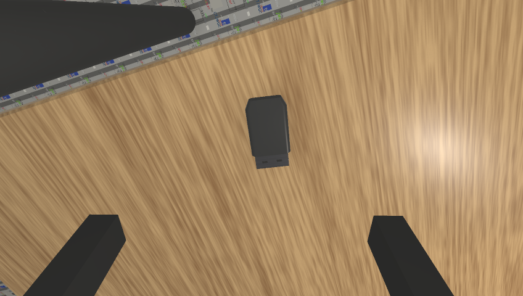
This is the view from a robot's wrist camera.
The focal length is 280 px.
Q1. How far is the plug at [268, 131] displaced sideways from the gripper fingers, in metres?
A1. right: 0.010 metres

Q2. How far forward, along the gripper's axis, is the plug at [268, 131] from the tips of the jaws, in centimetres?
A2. 8.7 centimetres

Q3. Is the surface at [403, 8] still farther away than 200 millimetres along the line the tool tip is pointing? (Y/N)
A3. N

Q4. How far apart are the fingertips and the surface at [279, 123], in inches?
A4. 3.5 inches

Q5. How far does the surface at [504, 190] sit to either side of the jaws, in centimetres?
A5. right: 19.7 centimetres

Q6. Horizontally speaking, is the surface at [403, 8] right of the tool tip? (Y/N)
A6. Y

